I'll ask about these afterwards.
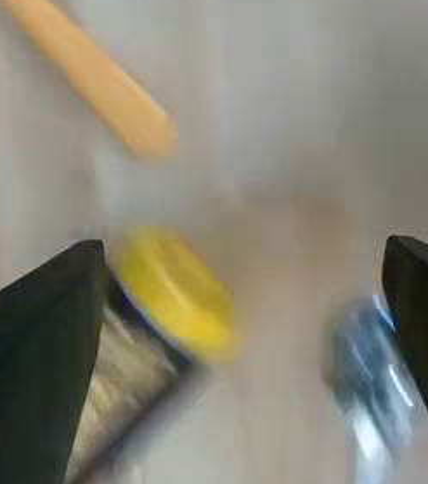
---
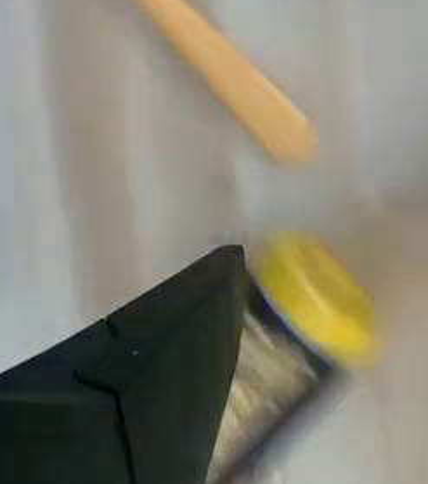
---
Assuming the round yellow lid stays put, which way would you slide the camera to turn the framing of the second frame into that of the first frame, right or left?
right
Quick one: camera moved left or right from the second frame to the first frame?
right
